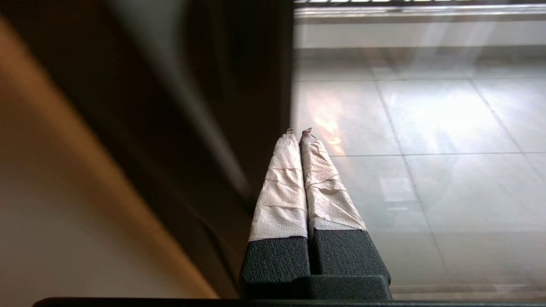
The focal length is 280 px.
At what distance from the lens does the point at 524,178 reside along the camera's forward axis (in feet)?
4.225

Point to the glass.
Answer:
[426,128]

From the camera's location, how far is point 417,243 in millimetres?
1114

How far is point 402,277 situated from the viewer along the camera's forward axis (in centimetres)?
104.4

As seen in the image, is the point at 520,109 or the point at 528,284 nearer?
the point at 528,284

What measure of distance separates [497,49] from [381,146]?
119.9 centimetres

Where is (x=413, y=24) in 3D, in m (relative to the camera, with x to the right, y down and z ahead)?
(0.863, -0.816, 1.684)

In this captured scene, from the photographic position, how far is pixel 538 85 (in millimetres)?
1662

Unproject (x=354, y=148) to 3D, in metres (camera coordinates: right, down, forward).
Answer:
(0.414, -0.046, 1.414)

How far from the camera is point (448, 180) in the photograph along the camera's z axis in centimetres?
128.8

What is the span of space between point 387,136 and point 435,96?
1.531ft

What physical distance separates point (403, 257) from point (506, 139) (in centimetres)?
92.3

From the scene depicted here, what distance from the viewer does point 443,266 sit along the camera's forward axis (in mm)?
1058

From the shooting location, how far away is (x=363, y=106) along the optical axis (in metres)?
1.584

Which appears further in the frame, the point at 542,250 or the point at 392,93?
the point at 392,93

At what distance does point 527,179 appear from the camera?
1284mm

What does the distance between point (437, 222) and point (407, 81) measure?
3.051 ft
